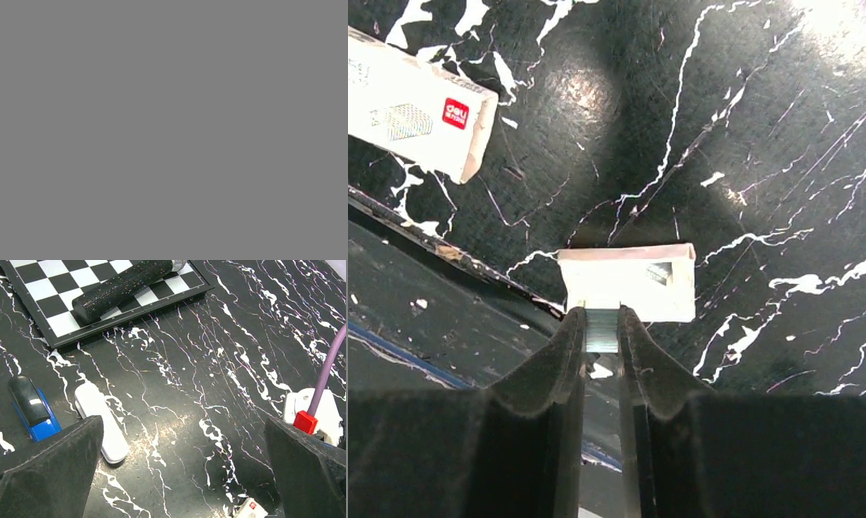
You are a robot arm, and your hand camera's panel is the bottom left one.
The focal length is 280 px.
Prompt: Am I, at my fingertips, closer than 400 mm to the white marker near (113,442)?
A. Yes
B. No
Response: A.

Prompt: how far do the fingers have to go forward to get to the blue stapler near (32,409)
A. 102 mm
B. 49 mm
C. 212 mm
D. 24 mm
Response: A.

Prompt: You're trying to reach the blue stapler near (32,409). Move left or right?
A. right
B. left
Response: B.

